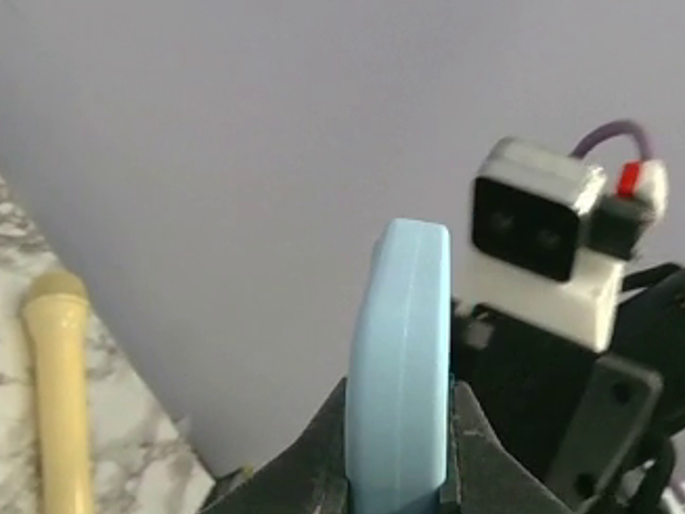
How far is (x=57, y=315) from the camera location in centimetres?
67.3

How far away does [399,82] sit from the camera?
73.2cm

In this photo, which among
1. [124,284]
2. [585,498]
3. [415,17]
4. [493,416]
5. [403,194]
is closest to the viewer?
[585,498]

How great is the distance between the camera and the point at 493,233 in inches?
11.34

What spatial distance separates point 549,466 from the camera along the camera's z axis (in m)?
0.266

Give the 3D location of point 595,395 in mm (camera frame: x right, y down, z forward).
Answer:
(84, 46, 264)

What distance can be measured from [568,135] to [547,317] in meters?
0.469

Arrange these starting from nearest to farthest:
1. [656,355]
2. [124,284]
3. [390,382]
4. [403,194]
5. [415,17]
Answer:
[390,382] → [656,355] → [415,17] → [403,194] → [124,284]

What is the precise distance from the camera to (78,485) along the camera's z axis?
60.8 cm

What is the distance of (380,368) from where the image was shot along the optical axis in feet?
0.336

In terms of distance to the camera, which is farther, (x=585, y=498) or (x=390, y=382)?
(x=585, y=498)

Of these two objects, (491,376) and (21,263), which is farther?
(21,263)

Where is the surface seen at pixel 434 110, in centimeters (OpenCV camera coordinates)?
(8.3, -13.0, 73.3)

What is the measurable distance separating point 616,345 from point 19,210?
0.588 m

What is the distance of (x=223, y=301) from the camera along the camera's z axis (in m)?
0.818

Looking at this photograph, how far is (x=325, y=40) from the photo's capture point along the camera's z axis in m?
0.731

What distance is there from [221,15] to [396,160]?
0.645ft

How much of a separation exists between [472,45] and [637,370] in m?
0.500

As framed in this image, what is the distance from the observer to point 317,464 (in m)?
0.102

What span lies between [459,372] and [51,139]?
0.606 m

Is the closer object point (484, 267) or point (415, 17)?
point (484, 267)

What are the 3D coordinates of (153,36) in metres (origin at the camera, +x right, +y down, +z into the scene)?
(-0.163, -0.193, 0.754)

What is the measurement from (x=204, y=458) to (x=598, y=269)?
2.201 feet
